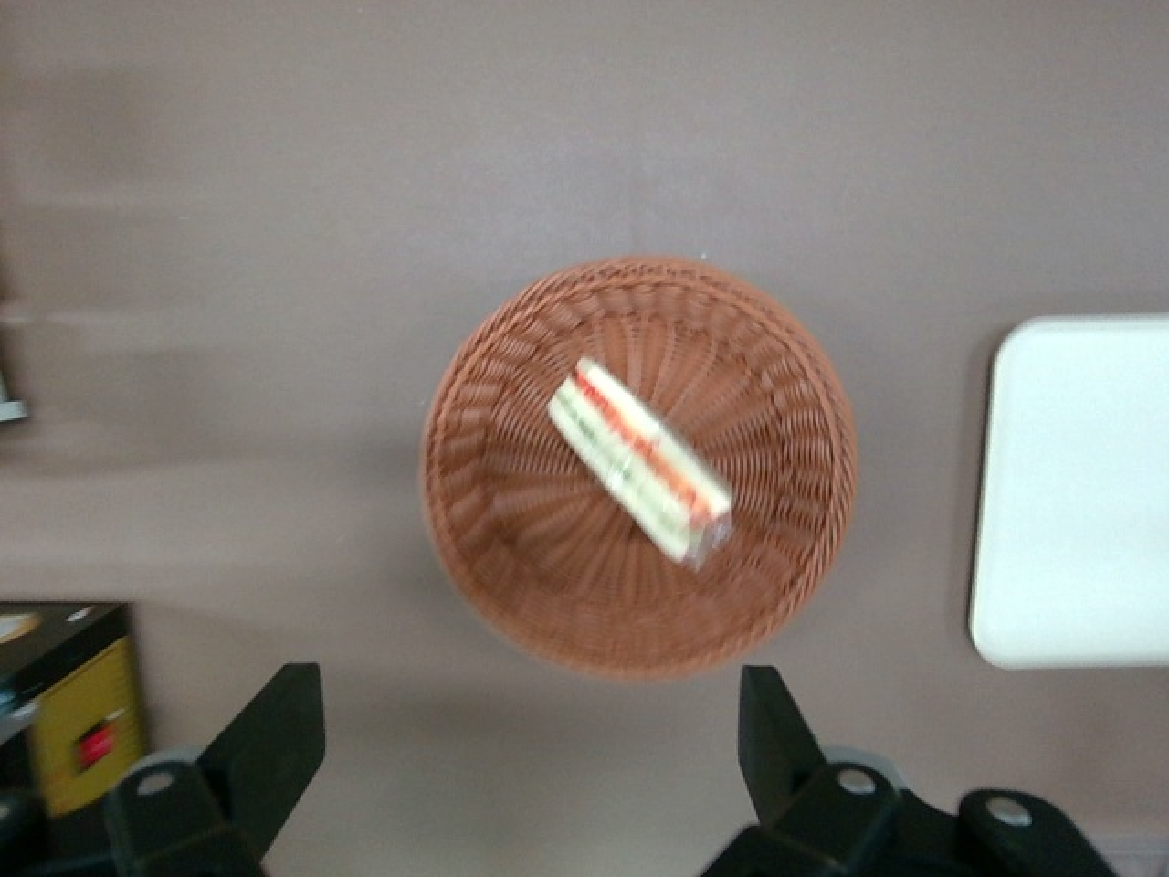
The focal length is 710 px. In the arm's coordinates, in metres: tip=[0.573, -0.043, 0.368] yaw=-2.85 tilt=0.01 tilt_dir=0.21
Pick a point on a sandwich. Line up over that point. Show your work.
Sandwich: pixel (642, 461)
Going straight down, the gripper lands at: (573, 451)
Gap right in the picture ≈ 0.042 m
Gap up in the picture ≈ -0.001 m
Picture right, in the arm's axes = (cos(yaw), sin(yaw)) = (cos(-2.85), sin(-2.85)) = (-0.958, -0.287)
Picture up, in the arm's axes = (-sin(yaw), cos(yaw)) = (0.287, -0.958)
Move = gap right × picture right + gap up × picture up = 0.042 × (-0.958, -0.287) + (-0.001) × (0.287, -0.958) = (-0.041, -0.011) m
Goal = tip + move = (0.573, -0.043) + (-0.041, -0.011) = (0.532, -0.054) m
Distance to move = √((-0.041)² + (-0.011)²) = 0.042 m
Lined up to begin with (within 0.02 m)? 0.042 ≥ 0.02, so no
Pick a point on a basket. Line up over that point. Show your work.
Basket: pixel (495, 530)
Going straight down, the gripper lands at: (573, 451)
Gap right in the picture ≈ -0.060 m
Gap up in the picture ≈ -0.067 m
Picture right, in the arm's axes = (cos(yaw), sin(yaw)) = (cos(-2.85), sin(-2.85)) = (-0.958, -0.287)
Picture up, in the arm's axes = (-sin(yaw), cos(yaw)) = (0.287, -0.958)
Move = gap right × picture right + gap up × picture up = -0.060 × (-0.958, -0.287) + (-0.067) × (0.287, -0.958) = (0.038, 0.081) m
Goal = tip + move = (0.573, -0.043) + (0.038, 0.081) = (0.611, 0.038) m
Distance to move = √(0.038² + 0.081²) = 0.089 m
Lined up to begin with (within 0.02 m)? 0.089 ≥ 0.02, so no
